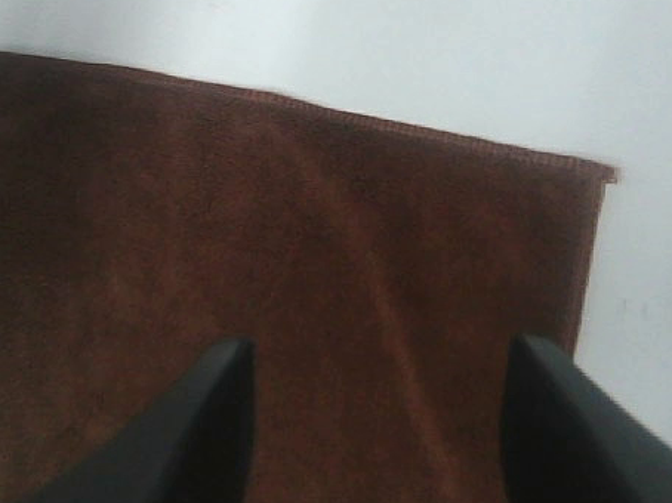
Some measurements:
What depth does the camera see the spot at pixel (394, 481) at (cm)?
25

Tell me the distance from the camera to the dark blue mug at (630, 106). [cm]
no dark blue mug visible

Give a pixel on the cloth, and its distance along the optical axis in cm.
(273, 286), 26cm

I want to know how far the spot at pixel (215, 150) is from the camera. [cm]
26

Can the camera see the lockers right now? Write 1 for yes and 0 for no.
0

